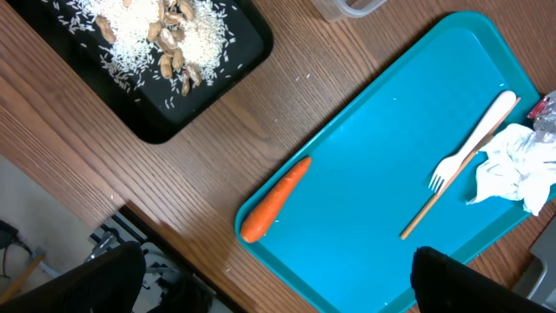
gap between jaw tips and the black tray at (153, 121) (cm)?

30.0 cm

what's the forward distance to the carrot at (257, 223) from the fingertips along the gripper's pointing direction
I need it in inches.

8.5 in

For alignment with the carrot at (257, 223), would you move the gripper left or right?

left

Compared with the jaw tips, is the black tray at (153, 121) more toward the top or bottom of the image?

top

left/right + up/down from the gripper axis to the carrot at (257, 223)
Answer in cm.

left by 2.7 cm; down by 16.1 cm

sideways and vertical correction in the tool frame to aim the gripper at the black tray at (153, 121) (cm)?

left by 15.3 cm; down by 3.9 cm

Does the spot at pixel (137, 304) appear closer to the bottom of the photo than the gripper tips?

yes

